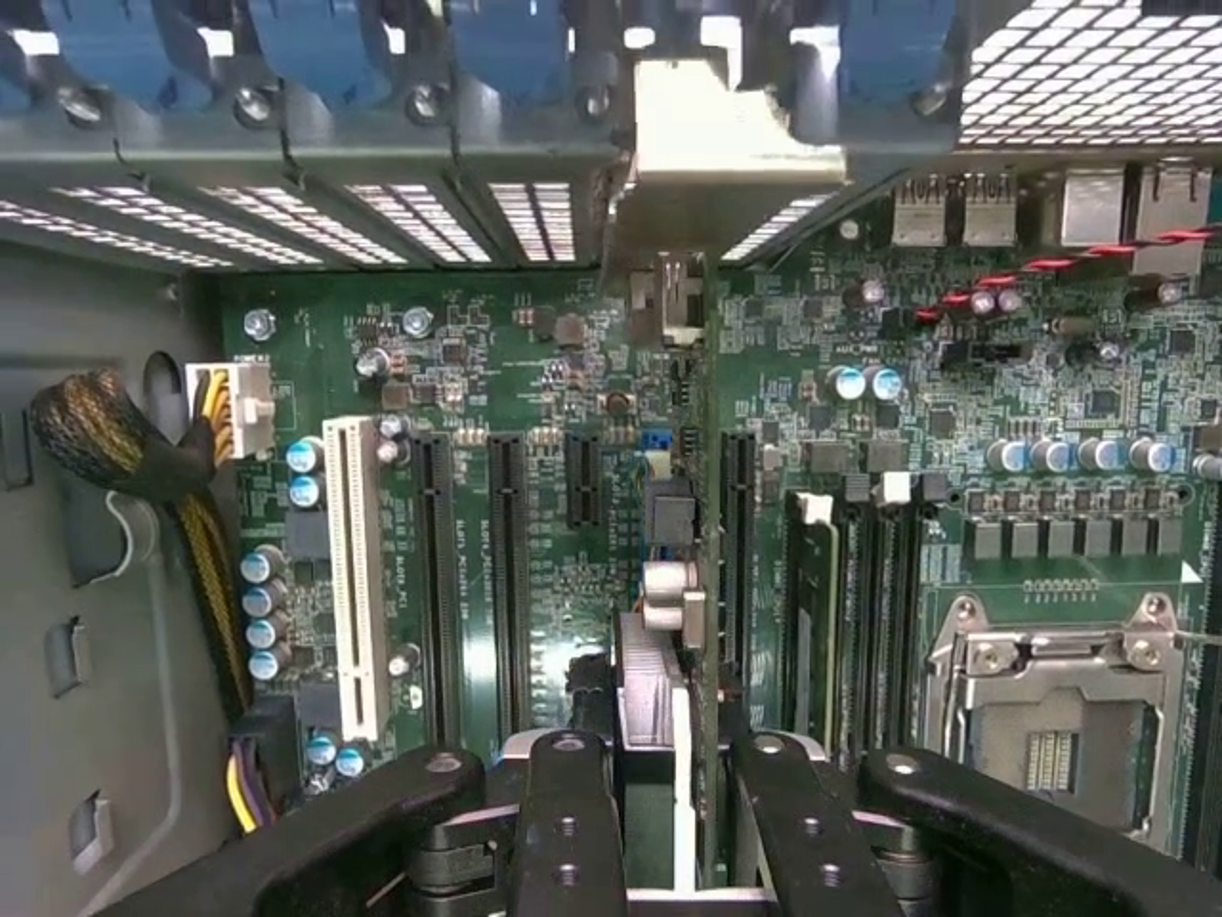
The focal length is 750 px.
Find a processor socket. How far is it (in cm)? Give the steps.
Pixel: (1058, 711)
Edges: (924, 705), (1179, 723)
Apparent size = √((1179 - 924)² + (723 - 705)²) = 256 px
True size ≈ 7.7 cm
Depth = focal length · true size / apparent size = 750 · 7.7 / 256 = 22.6 cm
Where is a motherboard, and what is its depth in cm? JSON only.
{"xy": [948, 497], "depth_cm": 20.8}
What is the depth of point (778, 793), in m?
0.094
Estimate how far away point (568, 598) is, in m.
0.209
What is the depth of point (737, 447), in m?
0.196
